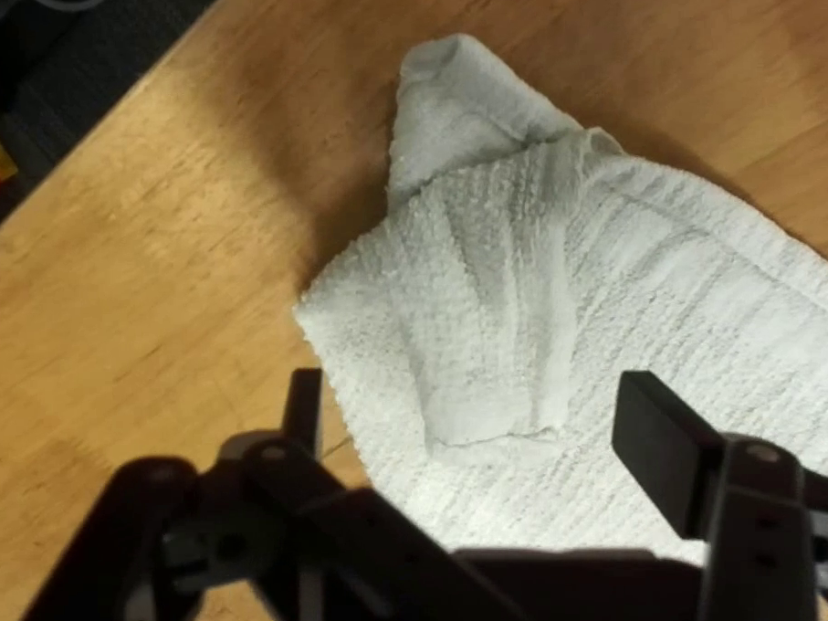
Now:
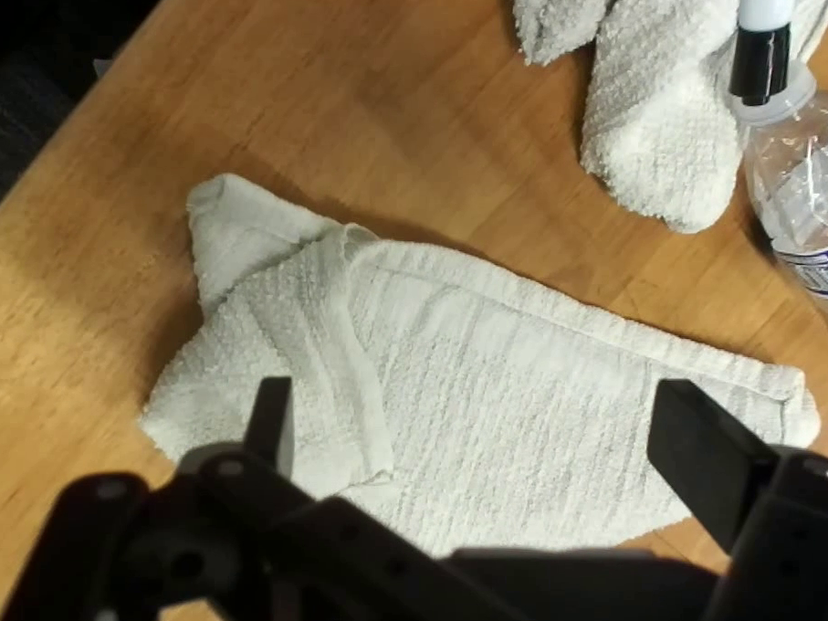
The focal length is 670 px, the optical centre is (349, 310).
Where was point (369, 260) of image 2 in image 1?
[606, 179]
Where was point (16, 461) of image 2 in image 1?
[162, 318]
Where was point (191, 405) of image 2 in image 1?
[354, 306]
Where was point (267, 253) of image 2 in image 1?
[480, 145]
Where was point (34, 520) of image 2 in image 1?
[169, 380]
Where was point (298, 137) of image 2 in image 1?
[555, 1]
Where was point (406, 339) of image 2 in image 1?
[621, 284]
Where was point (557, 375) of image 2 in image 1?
[797, 368]
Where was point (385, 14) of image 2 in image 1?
out of view
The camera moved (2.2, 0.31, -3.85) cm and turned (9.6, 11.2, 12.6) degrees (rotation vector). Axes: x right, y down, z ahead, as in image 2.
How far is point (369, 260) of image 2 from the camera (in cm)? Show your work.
Match in image 1: (606, 179)
Lens distortion: small
Corrected for the turn = (606, 179) rotated by (-9.6, -11.2, -12.6) degrees = (441, 261)
Disparity in x = 441 - 369 = 72 px
Pixels from centre = 441 - 349 = 92 px
Depth = (focal length · move right - pixels from centre · move ahead) / disparity = (670 · 2.2 - 92 · (-3.85)) / 72 = (1474 - (-354.2)) / 72 = 1828.2 / 72 = 25.4 cm
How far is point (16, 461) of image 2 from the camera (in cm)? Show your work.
Match in image 1: (162, 318)
Lens distortion: small
Corrected for the turn = (162, 318) rotated by (-9.6, -11.2, -12.6) degrees = (25, 497)
Disparity in y = 497 - 461 = 36 px
Pixels from centre = 497 - 310 = 187 px
Depth = (focal length · move down - pixels from centre · move ahead) / disparity = (670 · 0.31 - 187 · (-3.85)) / 36 = (207.7 - (-719.95)) / 36 = 927.65 / 36 = 25.8 cm
